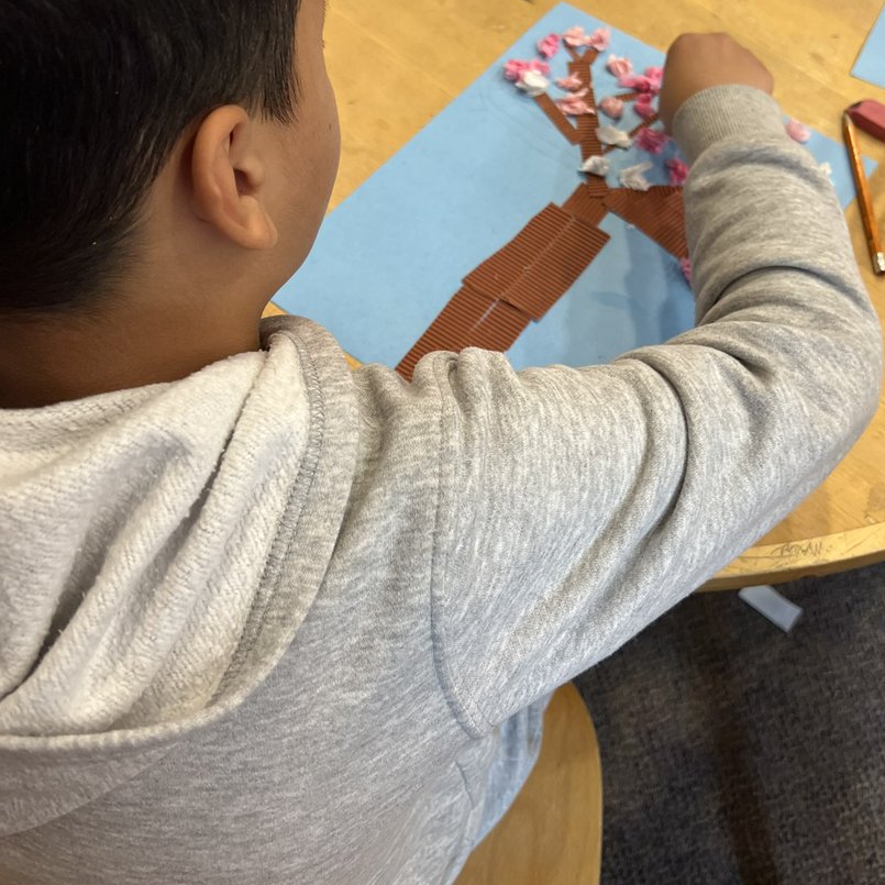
The distance from the camera to the blue construction paper near (482,214) is 0.913 meters.
The wooden pencil near (864,198) lies at roughly 0.902 meters from the camera.
The estimated depth of the spot at pixel (690,52) from the camera is 0.941 meters.
Between the spot at pixel (769,476) and the spot at pixel (7,717), the one that comes first in depth is the spot at pixel (7,717).
A string stretched from the blue construction paper near (482,214) to the wooden pencil near (864,198) would measure 0.273 meters.
Measured from the camera, the spot at pixel (43,342) is 0.603 meters away.
